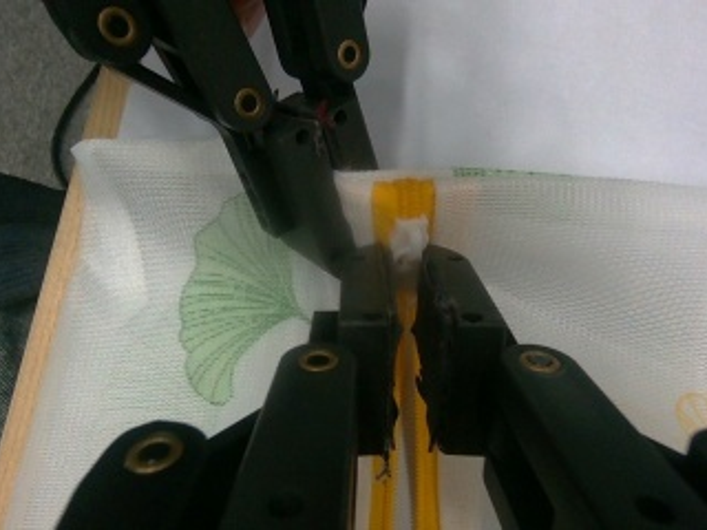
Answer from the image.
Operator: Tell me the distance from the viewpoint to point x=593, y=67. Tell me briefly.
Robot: Point x=593, y=67 has a depth from the camera of 16.1 cm.
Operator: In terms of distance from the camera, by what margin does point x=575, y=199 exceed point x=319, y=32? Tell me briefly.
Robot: How much farther point x=575, y=199 is than point x=319, y=32 from the camera: 3.2 cm.
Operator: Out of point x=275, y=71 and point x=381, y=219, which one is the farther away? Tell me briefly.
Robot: Between point x=275, y=71 and point x=381, y=219, the more distant from the lens is point x=275, y=71.
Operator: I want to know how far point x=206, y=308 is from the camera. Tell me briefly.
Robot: The depth of point x=206, y=308 is 12.6 cm.
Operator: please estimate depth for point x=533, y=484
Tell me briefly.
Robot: Seen from the camera, point x=533, y=484 lies at a depth of 6.4 cm.
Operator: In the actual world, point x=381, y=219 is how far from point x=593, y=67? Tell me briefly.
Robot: distance from point x=381, y=219 to point x=593, y=67 is roughly 11.6 cm
